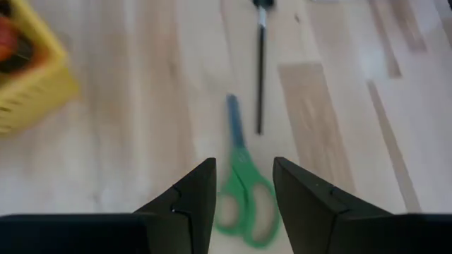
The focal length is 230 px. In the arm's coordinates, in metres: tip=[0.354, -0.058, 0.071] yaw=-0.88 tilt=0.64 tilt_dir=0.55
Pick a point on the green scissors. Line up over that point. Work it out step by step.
Green scissors: pixel (243, 204)
Spot straight below the gripper: (230, 180)
Gap right in the picture ≈ 0.010 m
Gap up in the picture ≈ -0.020 m
Picture right, in the arm's axes = (cos(yaw), sin(yaw)) = (cos(-0.88), sin(-0.88)) = (0.637, -0.771)
Picture up, in the arm's axes = (-sin(yaw), cos(yaw)) = (0.771, 0.637)
Move = gap right · picture right + gap up · picture up = 0.010 · (0.637, -0.771) + (-0.020) · (0.771, 0.637) = (-0.009, -0.020) m
Goal = tip + move = (0.354, -0.058) + (-0.009, -0.020) = (0.345, -0.078) m
Distance to move = √((-0.009)² + (-0.020)²) = 0.022 m
Already lined up (within 0.02 m)? 0.022 ≥ 0.02, so no
